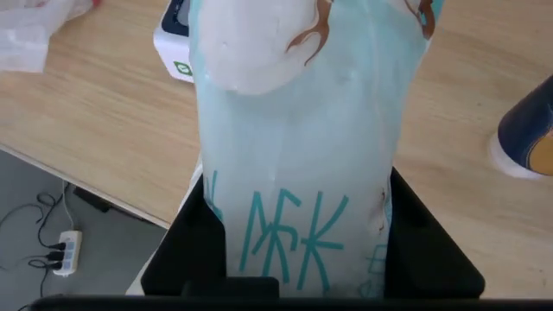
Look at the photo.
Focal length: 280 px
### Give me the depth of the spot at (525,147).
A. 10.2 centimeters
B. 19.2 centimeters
B

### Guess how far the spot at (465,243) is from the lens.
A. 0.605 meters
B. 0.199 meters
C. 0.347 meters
B

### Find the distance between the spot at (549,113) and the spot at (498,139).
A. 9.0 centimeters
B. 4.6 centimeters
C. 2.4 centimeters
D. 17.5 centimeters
B

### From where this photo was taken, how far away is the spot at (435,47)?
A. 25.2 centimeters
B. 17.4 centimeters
A

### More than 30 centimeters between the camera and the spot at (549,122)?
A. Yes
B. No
B

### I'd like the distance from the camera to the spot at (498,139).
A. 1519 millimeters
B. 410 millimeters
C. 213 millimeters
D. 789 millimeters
C

